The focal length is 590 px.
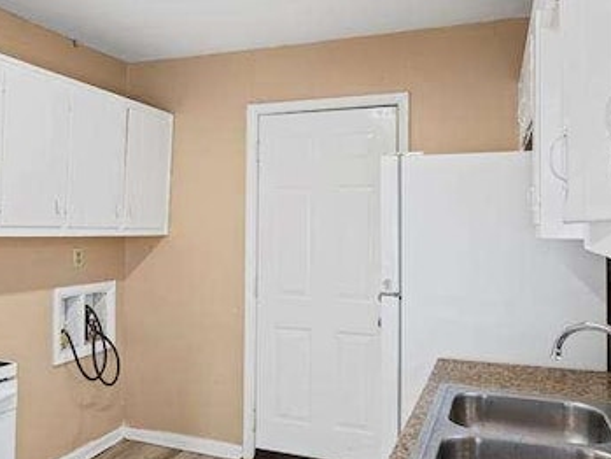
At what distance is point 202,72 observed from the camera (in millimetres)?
3789

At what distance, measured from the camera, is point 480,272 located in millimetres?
2479

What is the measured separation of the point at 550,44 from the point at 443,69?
1721 mm

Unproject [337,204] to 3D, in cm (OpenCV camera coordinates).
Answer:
(18, -15, 351)

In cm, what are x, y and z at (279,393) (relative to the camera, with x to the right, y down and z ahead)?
(-17, 100, 363)

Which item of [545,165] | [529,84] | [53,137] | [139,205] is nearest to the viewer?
[545,165]

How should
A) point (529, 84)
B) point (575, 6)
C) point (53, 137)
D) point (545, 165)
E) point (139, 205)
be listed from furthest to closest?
point (139, 205), point (53, 137), point (529, 84), point (545, 165), point (575, 6)

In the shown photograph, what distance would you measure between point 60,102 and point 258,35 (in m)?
1.20

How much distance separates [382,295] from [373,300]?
788mm

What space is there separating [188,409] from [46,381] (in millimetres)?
960

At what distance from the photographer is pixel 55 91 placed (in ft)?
9.27

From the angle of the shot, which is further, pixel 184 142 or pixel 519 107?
pixel 184 142

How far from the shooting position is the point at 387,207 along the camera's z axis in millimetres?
2640

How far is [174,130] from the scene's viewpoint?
3.84 metres

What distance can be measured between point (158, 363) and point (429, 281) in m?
2.08

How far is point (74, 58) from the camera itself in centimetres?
343

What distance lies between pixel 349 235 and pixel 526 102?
1.30m

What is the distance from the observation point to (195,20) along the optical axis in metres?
3.15

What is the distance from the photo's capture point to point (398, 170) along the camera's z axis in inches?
103

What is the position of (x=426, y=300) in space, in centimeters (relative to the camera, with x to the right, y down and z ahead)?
(50, 30, 255)

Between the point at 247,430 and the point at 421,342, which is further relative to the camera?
the point at 247,430

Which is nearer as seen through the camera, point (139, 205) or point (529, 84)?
point (529, 84)

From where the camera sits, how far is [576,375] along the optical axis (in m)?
2.25
